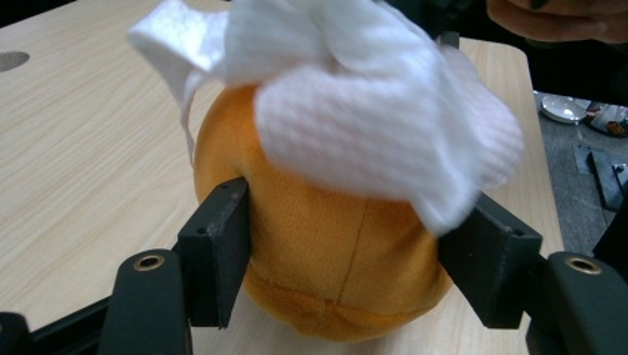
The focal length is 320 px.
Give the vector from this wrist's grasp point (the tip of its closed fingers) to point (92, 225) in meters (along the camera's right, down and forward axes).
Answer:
(-0.143, 0.021, 0.079)

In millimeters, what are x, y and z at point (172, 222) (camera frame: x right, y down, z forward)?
(-86, 27, 195)

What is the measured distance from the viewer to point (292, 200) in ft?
0.278

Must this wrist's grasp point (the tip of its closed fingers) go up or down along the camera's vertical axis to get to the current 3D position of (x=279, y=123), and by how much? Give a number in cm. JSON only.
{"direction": "up", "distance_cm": 2.0}

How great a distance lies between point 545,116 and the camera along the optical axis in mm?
1431

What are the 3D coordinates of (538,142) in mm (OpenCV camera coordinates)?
(179, -28, 254)

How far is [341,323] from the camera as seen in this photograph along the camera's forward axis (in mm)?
102

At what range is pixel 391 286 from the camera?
86mm

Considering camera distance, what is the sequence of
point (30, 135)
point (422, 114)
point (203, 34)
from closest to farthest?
point (422, 114) → point (203, 34) → point (30, 135)

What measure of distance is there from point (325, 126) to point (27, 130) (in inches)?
11.60

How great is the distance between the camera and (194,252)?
2.70 inches

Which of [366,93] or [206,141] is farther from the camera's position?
[206,141]

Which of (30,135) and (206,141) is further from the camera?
(30,135)

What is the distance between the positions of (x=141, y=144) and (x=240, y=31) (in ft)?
0.666

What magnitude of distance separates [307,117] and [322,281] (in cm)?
5.4

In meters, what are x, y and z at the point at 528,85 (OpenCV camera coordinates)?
(0.212, -0.092, 0.316)

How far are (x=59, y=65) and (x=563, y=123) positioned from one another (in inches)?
68.22

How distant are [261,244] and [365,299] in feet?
0.112

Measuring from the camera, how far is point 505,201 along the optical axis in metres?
0.211

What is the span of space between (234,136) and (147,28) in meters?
0.049

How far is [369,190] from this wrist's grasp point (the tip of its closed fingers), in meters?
0.039

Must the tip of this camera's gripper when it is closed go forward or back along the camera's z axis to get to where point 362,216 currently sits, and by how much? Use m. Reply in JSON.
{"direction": "back", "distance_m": 0.032}

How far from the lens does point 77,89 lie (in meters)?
0.296

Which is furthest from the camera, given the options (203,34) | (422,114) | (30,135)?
(30,135)

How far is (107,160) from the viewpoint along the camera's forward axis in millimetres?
231

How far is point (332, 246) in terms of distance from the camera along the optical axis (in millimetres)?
83
